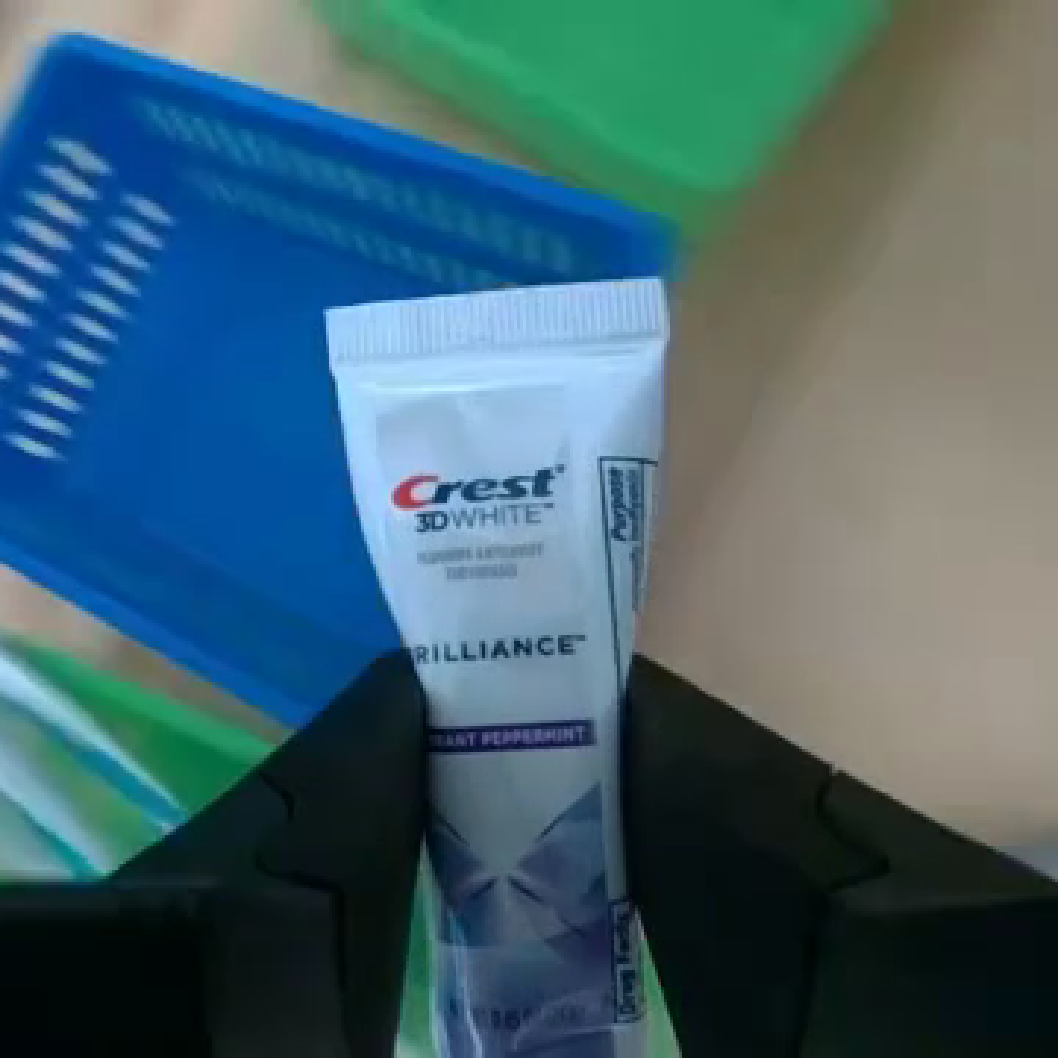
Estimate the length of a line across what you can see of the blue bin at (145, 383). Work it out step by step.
Actual span ≈ 11.2 cm
Edges: (99, 615), (375, 123)
Span in the image = √((375 - 99)² + (615 - 123)²) = 564 px
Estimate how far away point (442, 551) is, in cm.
9.4
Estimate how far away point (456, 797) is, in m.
0.092
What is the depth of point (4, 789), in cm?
16.3
